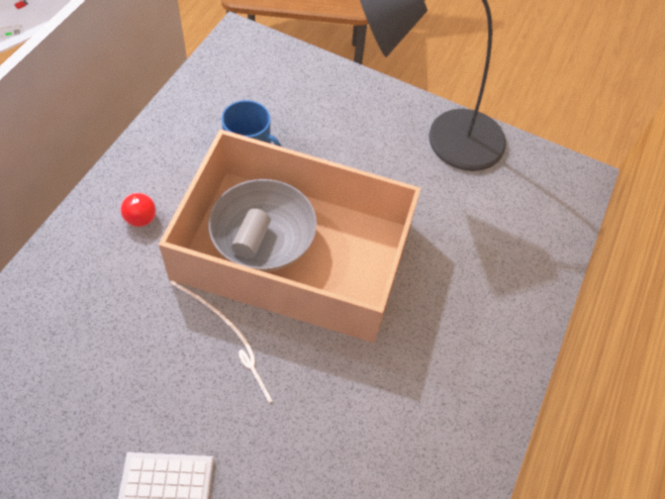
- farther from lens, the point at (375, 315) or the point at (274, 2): The point at (274, 2).
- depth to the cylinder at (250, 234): 1.25 metres.
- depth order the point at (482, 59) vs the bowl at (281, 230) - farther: The point at (482, 59).
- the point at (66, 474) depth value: 1.08 metres.
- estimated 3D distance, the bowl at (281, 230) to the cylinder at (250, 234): 0.08 metres.
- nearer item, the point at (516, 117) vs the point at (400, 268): The point at (400, 268).
